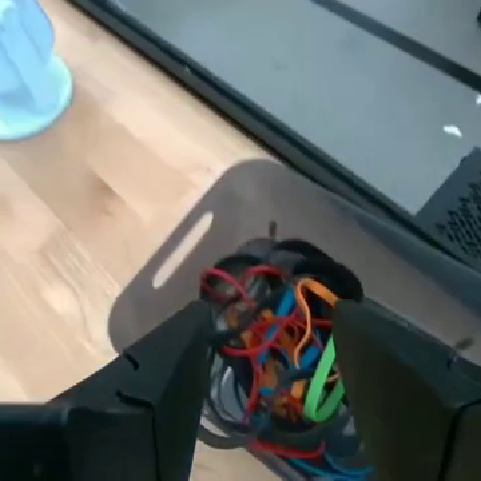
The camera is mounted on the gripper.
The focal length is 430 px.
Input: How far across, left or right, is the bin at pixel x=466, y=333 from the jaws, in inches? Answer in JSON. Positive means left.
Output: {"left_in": -5.5}
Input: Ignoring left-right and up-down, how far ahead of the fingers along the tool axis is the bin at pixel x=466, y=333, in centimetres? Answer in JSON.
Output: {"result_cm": 13.7}
